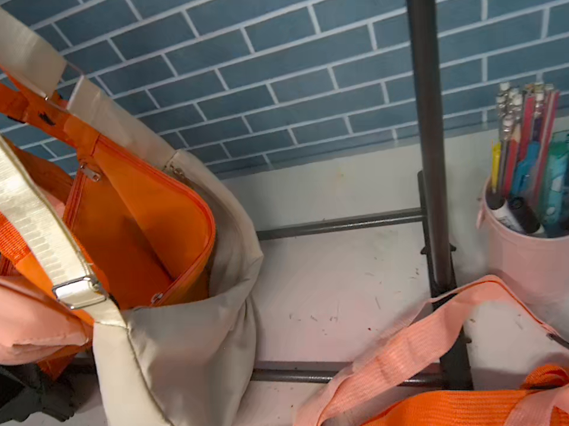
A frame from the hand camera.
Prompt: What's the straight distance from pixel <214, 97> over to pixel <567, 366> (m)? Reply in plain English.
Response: My estimate is 0.532 m.

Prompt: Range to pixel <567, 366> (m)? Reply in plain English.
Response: 0.362 m.

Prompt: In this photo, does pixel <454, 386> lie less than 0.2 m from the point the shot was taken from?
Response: no

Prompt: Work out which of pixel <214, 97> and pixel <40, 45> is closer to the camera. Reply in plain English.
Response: It looks like pixel <40, 45> is nearer.

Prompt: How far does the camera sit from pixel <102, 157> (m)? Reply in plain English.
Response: The depth is 0.438 m.

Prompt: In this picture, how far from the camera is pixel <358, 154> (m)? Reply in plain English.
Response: It's roughly 0.621 m from the lens.

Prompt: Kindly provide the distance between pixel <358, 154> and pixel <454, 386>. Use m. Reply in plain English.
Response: About 0.347 m apart.

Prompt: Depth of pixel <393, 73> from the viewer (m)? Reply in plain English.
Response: 0.544 m, roughly.

